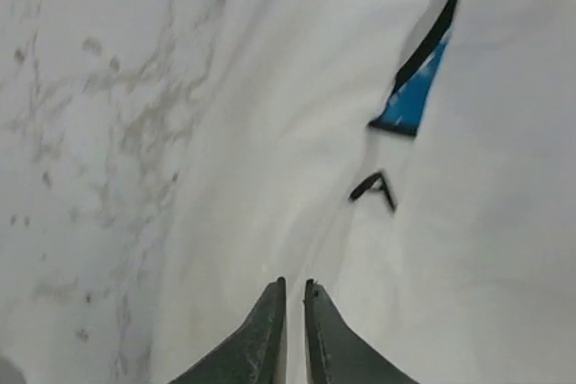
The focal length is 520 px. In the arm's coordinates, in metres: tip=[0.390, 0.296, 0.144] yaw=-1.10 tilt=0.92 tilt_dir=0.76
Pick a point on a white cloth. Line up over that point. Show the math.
White cloth: at (561, 158)
Where the gripper would land: (383, 264)
Error right in the image ≈ 0.081 m
Error up in the image ≈ 0.050 m
Image right, in the arm's axes = (cos(yaw), sin(yaw)) = (cos(-1.10), sin(-1.10)) = (0.454, -0.891)
Image up, in the arm's axes = (-sin(yaw), cos(yaw)) = (0.891, 0.454)
Move = error right · image right + error up · image up = 0.081 · (0.454, -0.891) + 0.050 · (0.891, 0.454) = (0.081, -0.049) m
Target = tip + move = (0.390, 0.296) + (0.081, -0.049) = (0.471, 0.247) m
Distance to move = √(0.081² + (-0.049)²) = 0.095 m
Lined up before the move (within 0.02 m)? 0.095 ≥ 0.02, so no
